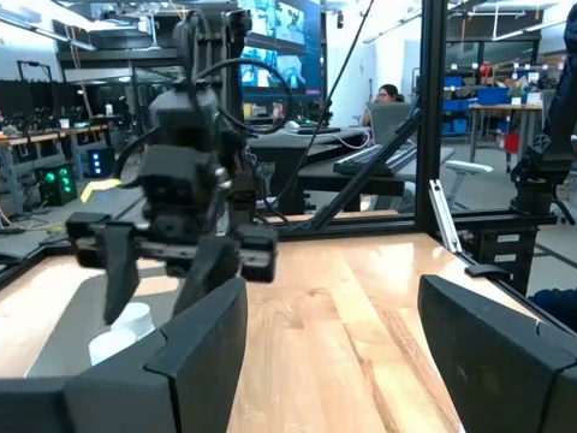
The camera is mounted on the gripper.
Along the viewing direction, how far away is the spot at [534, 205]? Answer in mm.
743 mm.

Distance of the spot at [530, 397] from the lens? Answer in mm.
62 mm.

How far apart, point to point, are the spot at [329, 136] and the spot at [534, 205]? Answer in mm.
702 mm.

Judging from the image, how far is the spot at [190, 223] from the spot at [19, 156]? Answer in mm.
4335 mm.

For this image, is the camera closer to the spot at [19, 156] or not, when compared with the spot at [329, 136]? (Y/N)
N.

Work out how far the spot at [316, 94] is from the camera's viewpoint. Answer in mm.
1741 mm.

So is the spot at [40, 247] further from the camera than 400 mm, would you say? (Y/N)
Y.

